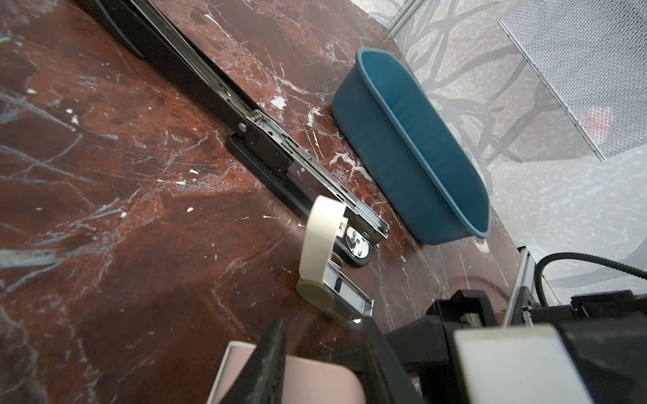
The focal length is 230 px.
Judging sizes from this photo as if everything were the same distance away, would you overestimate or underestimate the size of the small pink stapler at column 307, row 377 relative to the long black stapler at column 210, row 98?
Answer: overestimate
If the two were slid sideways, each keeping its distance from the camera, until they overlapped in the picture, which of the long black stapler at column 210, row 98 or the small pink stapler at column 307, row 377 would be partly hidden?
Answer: the long black stapler
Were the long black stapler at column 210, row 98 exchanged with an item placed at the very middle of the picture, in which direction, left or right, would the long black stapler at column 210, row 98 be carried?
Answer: right
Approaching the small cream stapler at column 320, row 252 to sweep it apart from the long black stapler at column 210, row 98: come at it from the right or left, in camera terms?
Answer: left
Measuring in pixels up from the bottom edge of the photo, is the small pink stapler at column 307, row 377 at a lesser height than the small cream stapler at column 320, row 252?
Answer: yes
